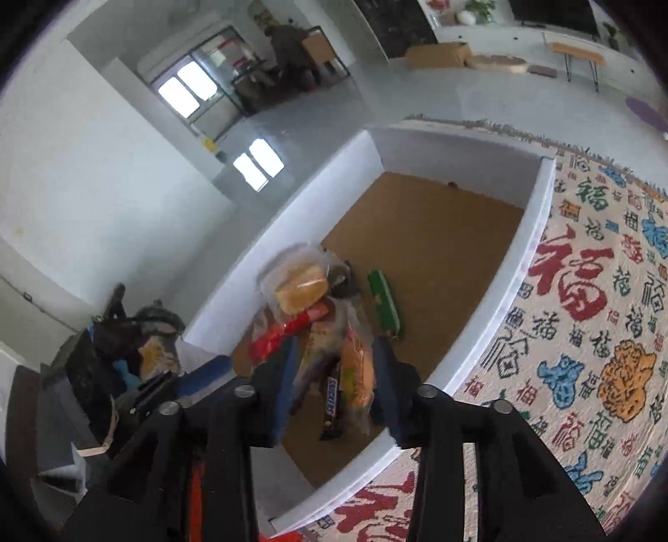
### Camera-to-spot at pixel (418, 302) range (millimeters)? Reply in plain English.
About 289 mm from the camera.

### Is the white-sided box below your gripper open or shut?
It is open at the top.

### how far is the spot at pixel (362, 289) from the orange packet seen at (357, 371) in real life
Use millimeters. Reply in plain English.
Straight line: 110 mm.

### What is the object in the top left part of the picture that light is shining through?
A window

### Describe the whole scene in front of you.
Your two dark gripper fingers are over a white-sided box with a brown bottom, which holds a pile of packaged items. The box rests on a cream cloth printed with colourful Chinese characters and designs. Behind it is a bright room with white walls, a shiny pale floor and some furniture.

### From the camera's point of view, is the orange packet seen at (357, 371) more than 400 mm away?
No.

